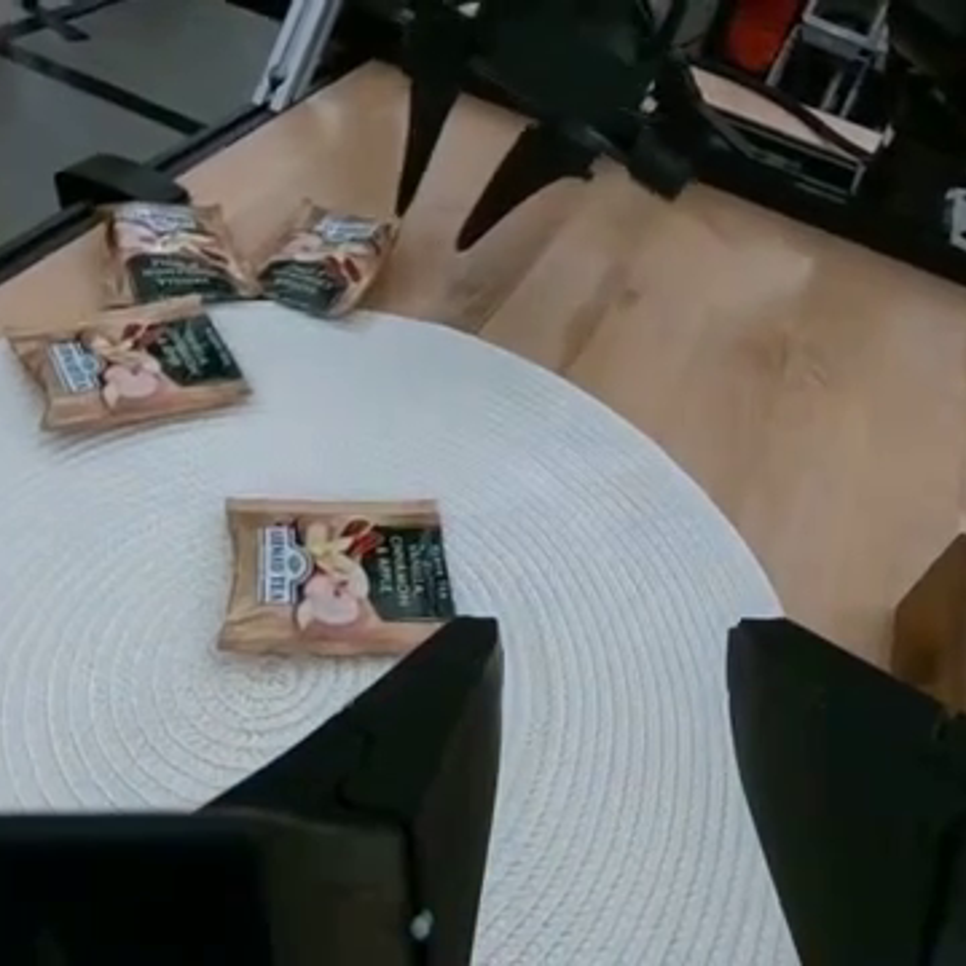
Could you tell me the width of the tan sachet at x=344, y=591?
approx. 7.0 cm

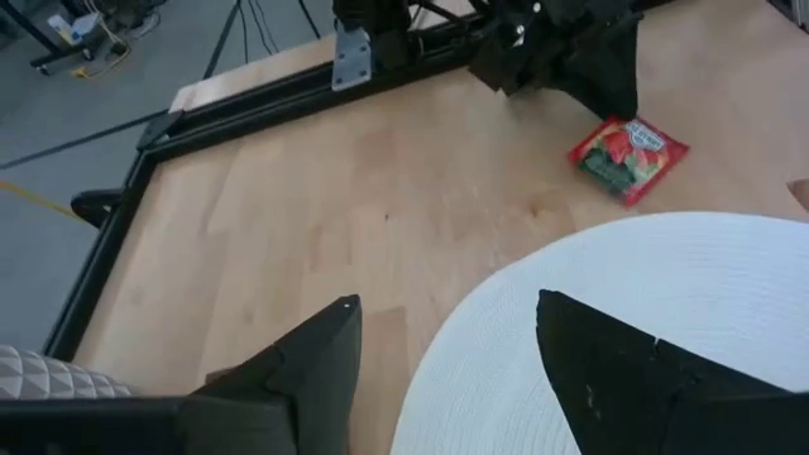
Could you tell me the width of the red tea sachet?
approx. 6.0 cm

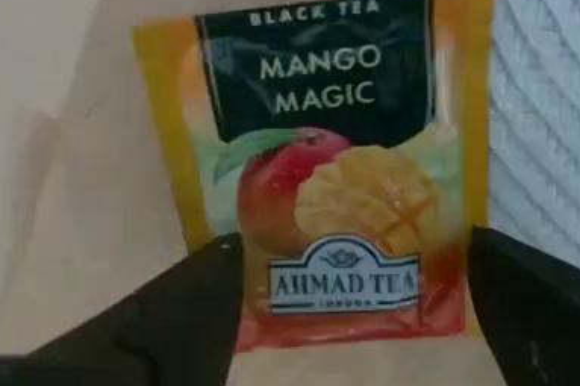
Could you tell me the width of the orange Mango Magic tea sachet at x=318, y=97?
approx. 5.9 cm

